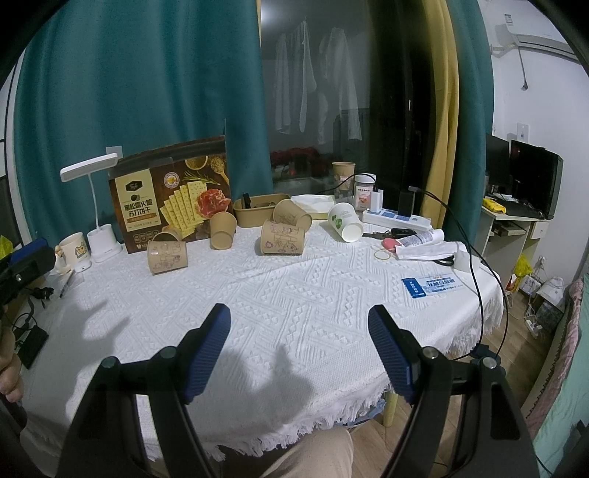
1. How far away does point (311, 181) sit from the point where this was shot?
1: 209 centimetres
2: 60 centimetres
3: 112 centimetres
3
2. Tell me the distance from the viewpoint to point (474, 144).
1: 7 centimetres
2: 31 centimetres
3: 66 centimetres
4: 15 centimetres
3
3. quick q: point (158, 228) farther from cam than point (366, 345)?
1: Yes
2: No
1
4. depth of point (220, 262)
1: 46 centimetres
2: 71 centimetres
1
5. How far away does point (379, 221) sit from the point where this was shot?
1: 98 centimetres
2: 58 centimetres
2
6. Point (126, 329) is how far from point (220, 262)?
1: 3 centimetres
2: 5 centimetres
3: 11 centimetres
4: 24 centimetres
4
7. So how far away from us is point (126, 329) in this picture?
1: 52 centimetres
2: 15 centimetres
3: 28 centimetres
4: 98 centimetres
3
